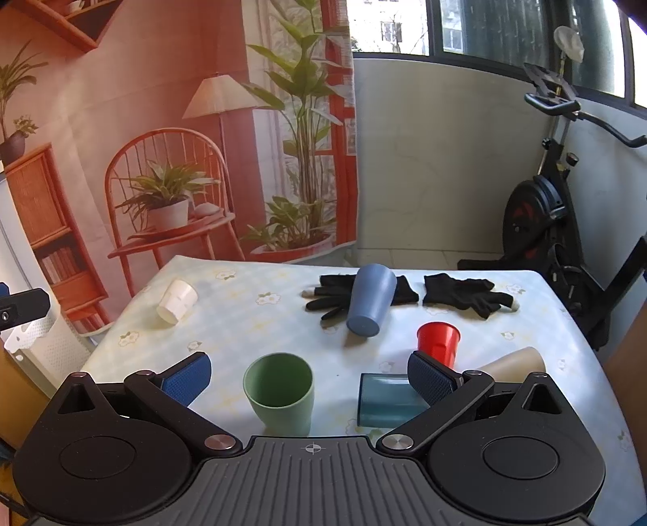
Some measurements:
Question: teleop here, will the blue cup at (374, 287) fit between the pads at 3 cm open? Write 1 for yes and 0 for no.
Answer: 0

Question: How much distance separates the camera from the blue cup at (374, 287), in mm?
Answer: 460 mm

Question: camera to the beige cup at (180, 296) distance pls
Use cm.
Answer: 49.7 cm

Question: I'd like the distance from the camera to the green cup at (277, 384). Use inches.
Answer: 12.5 in

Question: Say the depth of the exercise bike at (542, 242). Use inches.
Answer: 36.2 in

